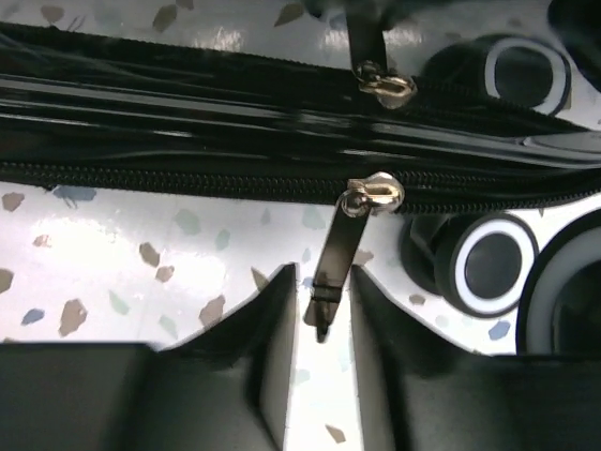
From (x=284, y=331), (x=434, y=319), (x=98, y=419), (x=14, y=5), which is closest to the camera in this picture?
(x=98, y=419)

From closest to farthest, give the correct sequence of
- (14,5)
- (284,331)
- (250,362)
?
(250,362), (284,331), (14,5)

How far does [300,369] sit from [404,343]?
0.178 metres

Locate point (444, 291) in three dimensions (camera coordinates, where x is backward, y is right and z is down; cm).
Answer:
(-19.6, 6.8, 3.2)

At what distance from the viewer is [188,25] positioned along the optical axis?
21.2 cm

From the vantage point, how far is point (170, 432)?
0.138 ft

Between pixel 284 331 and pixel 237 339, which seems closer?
pixel 237 339

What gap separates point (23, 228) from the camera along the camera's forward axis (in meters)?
0.218

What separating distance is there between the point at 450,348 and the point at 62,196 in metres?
0.208

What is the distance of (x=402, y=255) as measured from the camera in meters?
0.240

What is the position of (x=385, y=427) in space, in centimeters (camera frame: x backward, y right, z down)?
(-6.2, 1.3, 3.0)

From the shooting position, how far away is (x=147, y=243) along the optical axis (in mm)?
225

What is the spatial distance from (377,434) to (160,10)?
0.704 ft

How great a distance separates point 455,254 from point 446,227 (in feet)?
0.048

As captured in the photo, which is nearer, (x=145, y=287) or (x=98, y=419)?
(x=98, y=419)

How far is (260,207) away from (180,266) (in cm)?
5.3

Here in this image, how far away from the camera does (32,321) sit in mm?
225

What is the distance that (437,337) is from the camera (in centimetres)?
8.2

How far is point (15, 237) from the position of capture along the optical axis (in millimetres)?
218

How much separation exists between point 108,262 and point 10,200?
0.181 feet

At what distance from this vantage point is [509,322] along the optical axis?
25.5 centimetres

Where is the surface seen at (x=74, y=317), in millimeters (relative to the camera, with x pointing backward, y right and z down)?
(-227, -118, 48)
